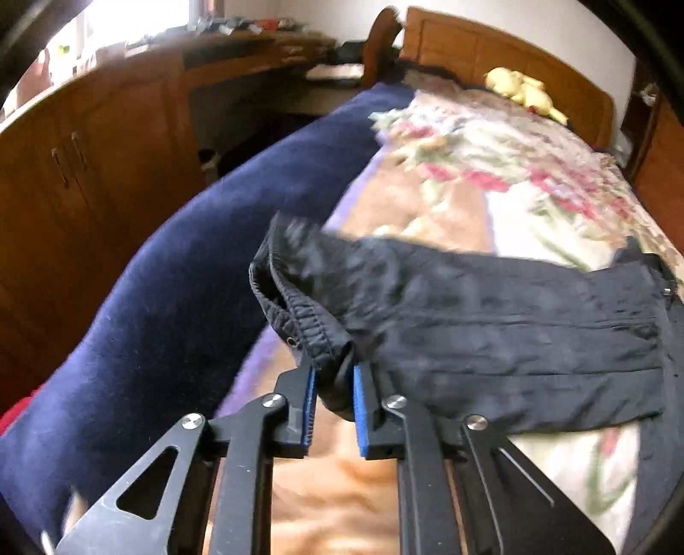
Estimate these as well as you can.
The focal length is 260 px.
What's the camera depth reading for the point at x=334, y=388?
About 0.103 m

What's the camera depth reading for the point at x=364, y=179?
About 0.227 m

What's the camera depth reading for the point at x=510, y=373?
About 0.124 m

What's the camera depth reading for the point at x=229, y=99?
About 0.717 m

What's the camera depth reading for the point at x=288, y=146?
About 0.248 m

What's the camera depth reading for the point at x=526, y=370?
About 0.124 m

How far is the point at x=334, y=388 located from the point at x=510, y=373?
About 0.106 m

